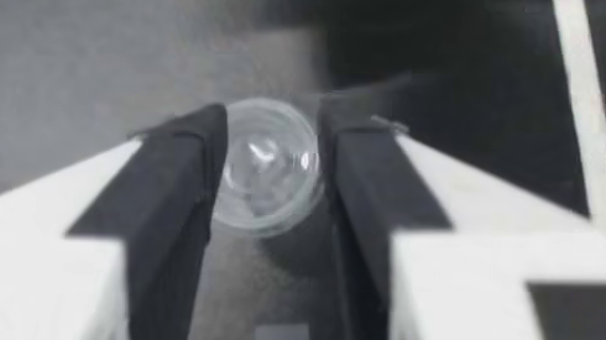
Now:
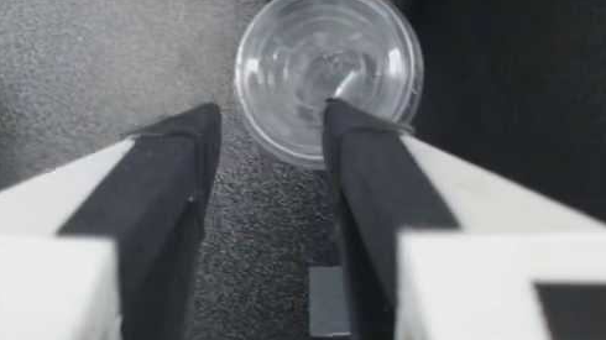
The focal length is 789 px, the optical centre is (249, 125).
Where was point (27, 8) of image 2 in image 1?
[37, 135]
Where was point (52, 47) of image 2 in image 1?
[55, 164]
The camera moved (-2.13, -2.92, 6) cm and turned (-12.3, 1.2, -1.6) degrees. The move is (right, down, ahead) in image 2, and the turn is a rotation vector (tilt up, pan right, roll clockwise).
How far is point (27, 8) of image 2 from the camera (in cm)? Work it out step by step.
Same point in image 1: (37, 135)
Lens distortion: small
With the camera's turn undone = (37, 135) rotated by (12.3, -1.2, 1.6) degrees = (17, -43)
Parallax in y = -43 - 8 = -51 px
Pixels from centre = -43 - 125 = -168 px
Depth = (focal length * move down - pixels from centre * move ahead) / parallax = (789 * (-2.92) - (-168) * 6) / (-51) = (-2303.88 - (-1008)) / (-51) = -1295.88 / (-51) = 25.4 cm
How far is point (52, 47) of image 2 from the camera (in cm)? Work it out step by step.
Same point in image 1: (55, 164)
Lens distortion: small
With the camera's turn undone = (55, 164) rotated by (12.3, -1.2, 1.6) degrees = (36, -13)
Parallax in y = -13 - 47 = -60 px
Pixels from centre = -13 - 125 = -138 px
Depth = (focal length * move down - pixels from centre * move ahead) / parallax = (789 * (-2.92) - (-138) * 6) / (-60) = (-2303.88 - (-828)) / (-60) = -1475.88 / (-60) = 24.6 cm
